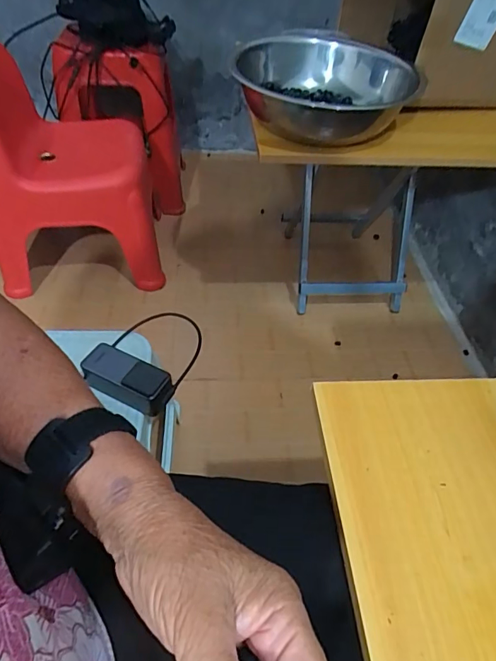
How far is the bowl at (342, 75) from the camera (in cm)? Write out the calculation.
Opposite edges: (234, 58), (417, 95)
True size ~ 35.0 cm
Size in pixels = sqrt((417 - 234)**2 + (95 - 58)**2) = 187 px
Focal length ~ 440 px
Distance from the camera = focal length * true size / size in pixels = 440 * 35.0 / 187 = 82.4 cm
